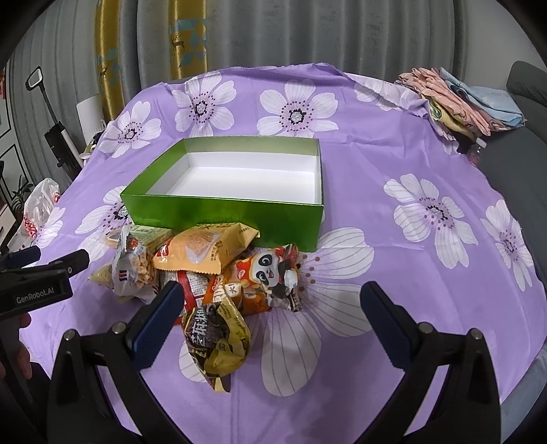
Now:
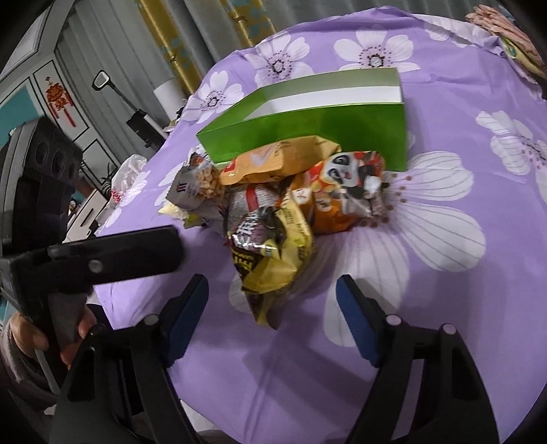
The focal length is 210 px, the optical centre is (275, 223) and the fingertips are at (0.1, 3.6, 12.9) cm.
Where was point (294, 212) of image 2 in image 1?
[230, 307]
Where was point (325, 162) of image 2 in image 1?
[252, 261]
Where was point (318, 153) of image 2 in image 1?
[241, 241]
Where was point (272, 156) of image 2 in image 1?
[209, 259]
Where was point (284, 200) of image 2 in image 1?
[217, 290]
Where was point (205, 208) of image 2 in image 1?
[142, 291]
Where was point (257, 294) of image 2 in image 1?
[215, 375]
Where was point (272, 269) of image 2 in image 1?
[223, 357]
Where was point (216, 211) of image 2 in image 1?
[151, 292]
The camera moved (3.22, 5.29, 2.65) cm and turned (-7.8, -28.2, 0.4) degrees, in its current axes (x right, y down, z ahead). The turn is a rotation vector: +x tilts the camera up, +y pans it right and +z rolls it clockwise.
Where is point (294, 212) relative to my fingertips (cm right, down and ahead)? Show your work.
In image 1: (230, 307)
Lens distortion: too large to triangulate
Estimated depth ~ 13.4 cm
Right of the camera = (x - centre x) * depth / focal length = (294 - 275) * 13.4 / 210 = 1.2 cm
Down from the camera = (y - centre y) * depth / focal length = (212 - 223) * 13.4 / 210 = -0.7 cm
From the fingertips = (right, down, depth) - fingertips = (1.2, -0.7, 13.4) - (0.1, 3.6, 12.9) = (1.1, -4.3, 0.5) cm
Is that point where the fingertips would close? no
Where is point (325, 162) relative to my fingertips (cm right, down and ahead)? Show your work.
In image 1: (252, 261)
Lens distortion: small
Corrected for the turn = (252, 261) rotated by (7.8, 28.2, -0.4) degrees = (360, 233)
Disparity in y = 233 - 162 = 71 px
Pixels from centre = 233 - 223 = 10 px
Depth = (focal length * move down - pixels from centre * move ahead) / disparity = (210 * 5.29 - 10 * 2.65) / 71 = (1110.9 - 26.5) / 71 = 1084.4 / 71 = 15.3 cm
Right of the camera ~ 3.9 cm
Down from the camera ~ -4.7 cm
From the fingertips = (right, down, depth) - fingertips = (3.9, -4.7, 15.3) - (0.1, 3.6, 12.9) = (3.8, -8.3, 2.4) cm
Is that point where the fingertips would close? no
